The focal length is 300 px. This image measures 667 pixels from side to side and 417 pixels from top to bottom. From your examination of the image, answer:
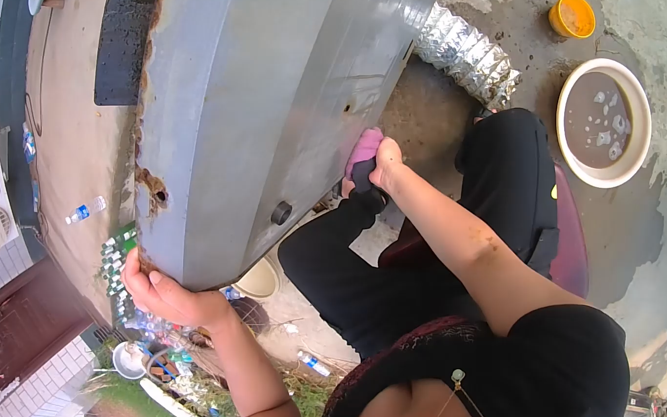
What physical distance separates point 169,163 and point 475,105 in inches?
32.76

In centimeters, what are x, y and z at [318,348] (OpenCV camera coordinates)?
(-7.7, 77.4, 154.0)

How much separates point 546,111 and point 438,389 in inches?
33.36

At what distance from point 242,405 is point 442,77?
90.2cm

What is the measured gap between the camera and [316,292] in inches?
24.67

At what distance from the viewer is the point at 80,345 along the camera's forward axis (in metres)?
2.232

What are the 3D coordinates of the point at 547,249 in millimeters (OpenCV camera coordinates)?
(327, 62, 369)

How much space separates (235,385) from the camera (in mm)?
309

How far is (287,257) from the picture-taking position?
0.680 meters

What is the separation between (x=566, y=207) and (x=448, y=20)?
50.0cm

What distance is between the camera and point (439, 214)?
1.301 feet

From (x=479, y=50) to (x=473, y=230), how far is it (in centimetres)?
49.6

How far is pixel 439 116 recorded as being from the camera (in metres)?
0.826

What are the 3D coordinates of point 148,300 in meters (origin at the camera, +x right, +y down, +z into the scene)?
(-0.170, 0.086, 0.231)

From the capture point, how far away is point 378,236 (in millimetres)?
1080

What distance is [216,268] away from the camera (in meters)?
0.256

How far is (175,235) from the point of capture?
0.202 metres
